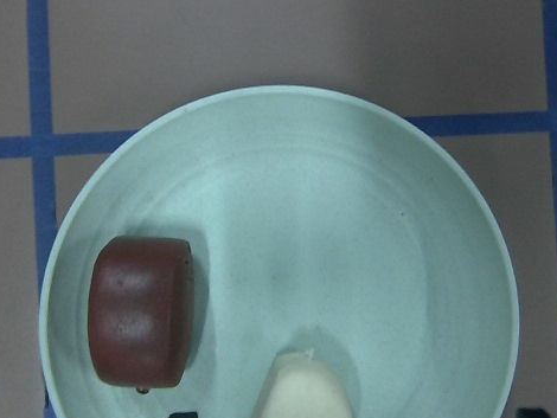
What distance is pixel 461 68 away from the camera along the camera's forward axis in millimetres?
254

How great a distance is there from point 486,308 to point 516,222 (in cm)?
4.6

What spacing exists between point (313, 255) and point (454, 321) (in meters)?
0.07

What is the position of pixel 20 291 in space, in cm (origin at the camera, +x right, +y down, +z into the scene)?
(-11.7, 3.8, 25.5)

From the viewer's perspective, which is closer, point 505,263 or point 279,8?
point 505,263

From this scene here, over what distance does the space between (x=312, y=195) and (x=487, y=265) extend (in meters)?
0.08

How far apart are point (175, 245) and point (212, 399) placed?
0.248 feet

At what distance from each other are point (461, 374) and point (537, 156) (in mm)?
107

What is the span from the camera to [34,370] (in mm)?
254

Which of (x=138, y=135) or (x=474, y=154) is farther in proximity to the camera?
(x=474, y=154)

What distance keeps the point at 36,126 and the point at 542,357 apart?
257mm

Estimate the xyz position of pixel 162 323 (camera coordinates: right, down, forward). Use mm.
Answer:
(-44, 44, 213)

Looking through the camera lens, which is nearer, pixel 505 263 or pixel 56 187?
pixel 505 263

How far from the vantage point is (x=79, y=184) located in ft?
0.84

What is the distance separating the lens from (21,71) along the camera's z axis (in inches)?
10.19

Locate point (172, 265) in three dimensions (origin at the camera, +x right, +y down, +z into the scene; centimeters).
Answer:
(-4.2, 2.3, 22.0)

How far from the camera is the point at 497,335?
0.23 m

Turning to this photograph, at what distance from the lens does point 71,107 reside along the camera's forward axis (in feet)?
0.84

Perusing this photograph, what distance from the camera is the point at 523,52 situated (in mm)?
253

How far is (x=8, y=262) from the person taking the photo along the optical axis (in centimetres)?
25.6

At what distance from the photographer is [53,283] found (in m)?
0.23
